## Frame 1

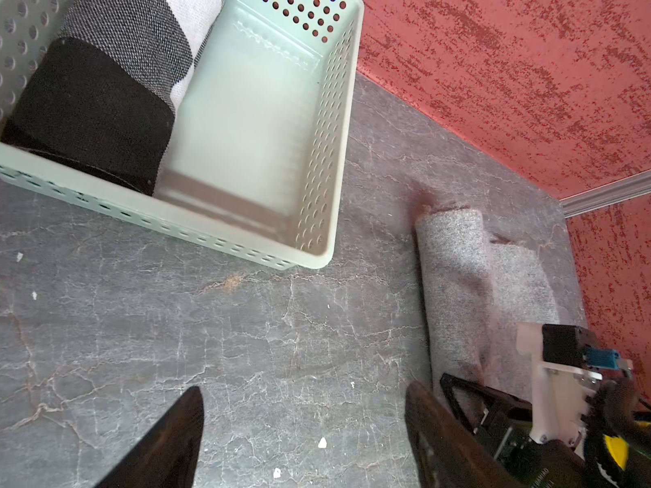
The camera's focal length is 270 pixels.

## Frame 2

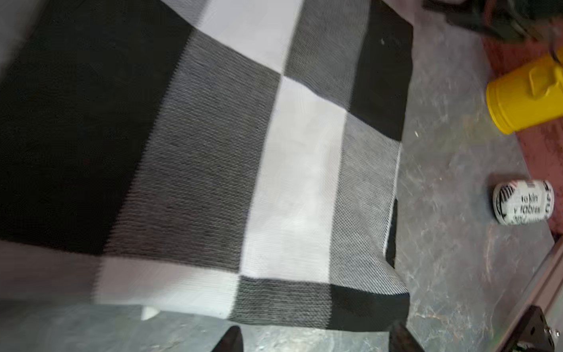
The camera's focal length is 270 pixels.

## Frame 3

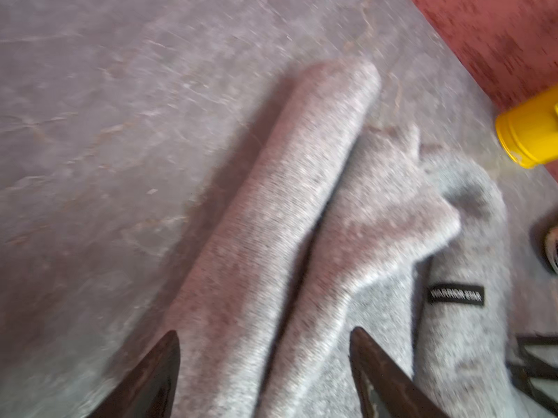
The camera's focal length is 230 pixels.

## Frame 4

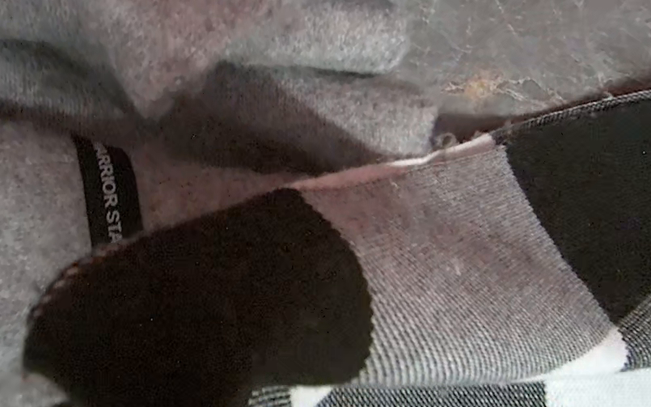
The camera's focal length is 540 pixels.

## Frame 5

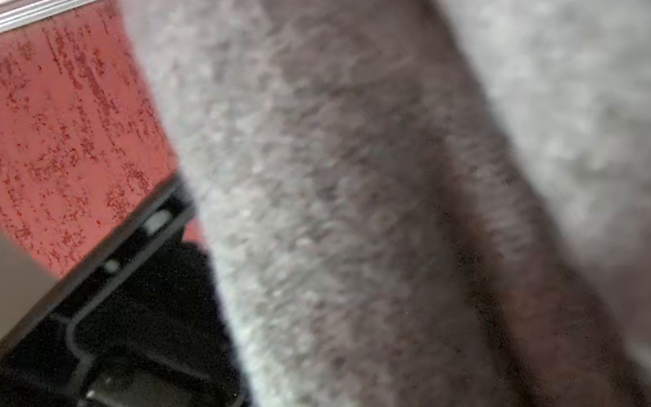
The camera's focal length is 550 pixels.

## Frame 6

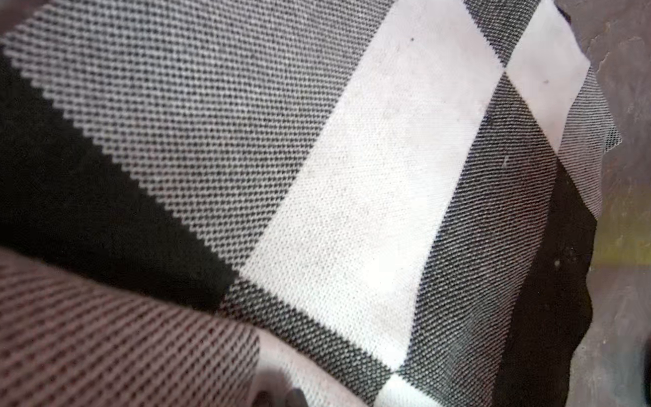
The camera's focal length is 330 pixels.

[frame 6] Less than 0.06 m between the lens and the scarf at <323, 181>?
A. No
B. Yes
A
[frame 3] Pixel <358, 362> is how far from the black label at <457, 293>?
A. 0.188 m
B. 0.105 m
A
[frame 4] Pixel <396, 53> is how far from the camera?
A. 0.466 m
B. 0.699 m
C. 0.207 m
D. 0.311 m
C
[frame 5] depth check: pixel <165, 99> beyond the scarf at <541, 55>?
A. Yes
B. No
A
